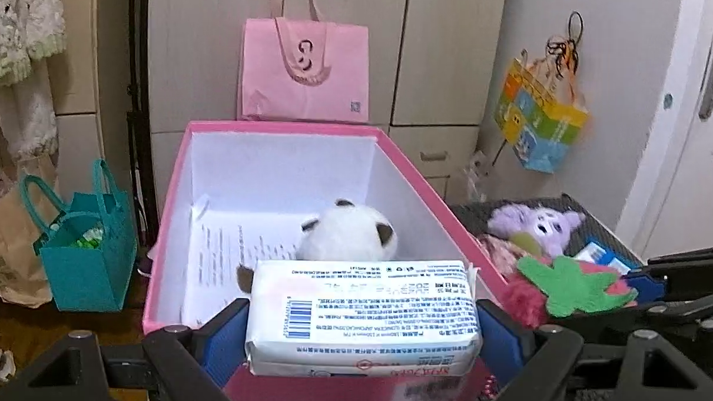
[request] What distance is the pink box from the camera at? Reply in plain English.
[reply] The camera sees the pink box at a depth of 44.5 cm.
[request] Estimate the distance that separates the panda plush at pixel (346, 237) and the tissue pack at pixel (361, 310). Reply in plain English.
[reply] Between the panda plush and the tissue pack, the distance is 22.0 cm.
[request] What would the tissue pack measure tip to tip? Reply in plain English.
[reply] The maximum extent of the tissue pack is roughly 7.6 cm.
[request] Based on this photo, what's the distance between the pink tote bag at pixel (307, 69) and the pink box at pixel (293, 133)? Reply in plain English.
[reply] From the pink tote bag to the pink box it is 63.1 cm.
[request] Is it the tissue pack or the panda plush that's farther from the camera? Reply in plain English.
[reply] Checking the tissue pack against the panda plush, the farther from the camera turns out to be the panda plush.
